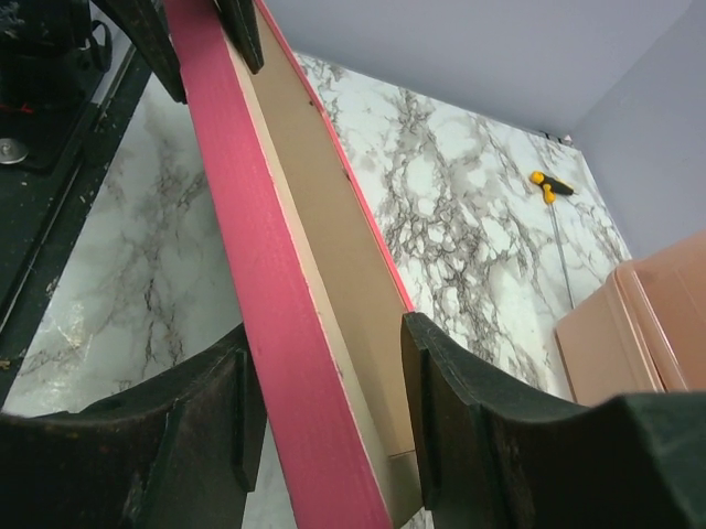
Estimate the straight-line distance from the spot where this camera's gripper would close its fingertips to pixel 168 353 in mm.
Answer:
246

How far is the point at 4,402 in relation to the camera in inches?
11.35

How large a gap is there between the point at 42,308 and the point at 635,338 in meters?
0.50

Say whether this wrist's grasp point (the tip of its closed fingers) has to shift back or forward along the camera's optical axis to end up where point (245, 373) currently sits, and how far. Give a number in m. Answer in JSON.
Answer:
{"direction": "back", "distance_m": 0.044}

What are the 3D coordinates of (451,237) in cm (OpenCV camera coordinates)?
(11.8, -3.6, 53.7)

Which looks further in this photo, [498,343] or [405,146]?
[405,146]

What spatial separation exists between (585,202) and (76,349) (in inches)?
28.16

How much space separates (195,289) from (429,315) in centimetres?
23.4

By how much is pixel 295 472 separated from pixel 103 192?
395 mm

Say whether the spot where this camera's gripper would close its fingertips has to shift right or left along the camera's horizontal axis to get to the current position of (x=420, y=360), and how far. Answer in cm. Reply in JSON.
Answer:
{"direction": "right", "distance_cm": 2.2}

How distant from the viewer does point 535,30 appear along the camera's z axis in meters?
0.68

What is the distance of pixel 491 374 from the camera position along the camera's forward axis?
9.1cm

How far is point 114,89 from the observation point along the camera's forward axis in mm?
473

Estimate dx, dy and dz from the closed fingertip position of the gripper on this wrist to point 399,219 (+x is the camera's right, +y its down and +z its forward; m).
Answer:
(0.059, -0.076, 0.372)

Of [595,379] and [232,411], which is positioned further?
[595,379]

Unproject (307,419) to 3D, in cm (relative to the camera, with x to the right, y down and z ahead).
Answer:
(-1.1, 3.4, 9.6)

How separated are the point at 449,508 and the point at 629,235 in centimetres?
74.0

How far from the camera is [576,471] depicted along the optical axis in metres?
0.04

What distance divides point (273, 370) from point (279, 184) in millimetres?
54

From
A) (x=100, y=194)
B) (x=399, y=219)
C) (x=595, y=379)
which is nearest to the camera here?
(x=100, y=194)

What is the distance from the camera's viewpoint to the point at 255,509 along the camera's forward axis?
30.7cm

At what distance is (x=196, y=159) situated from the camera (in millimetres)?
460

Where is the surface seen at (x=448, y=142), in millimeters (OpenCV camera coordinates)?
(139, -186, 648)

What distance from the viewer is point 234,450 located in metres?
0.10

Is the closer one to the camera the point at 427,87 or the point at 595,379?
the point at 595,379

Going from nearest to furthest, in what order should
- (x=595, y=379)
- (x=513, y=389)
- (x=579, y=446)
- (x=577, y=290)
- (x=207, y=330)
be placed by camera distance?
(x=579, y=446), (x=513, y=389), (x=207, y=330), (x=595, y=379), (x=577, y=290)

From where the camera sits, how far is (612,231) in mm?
682
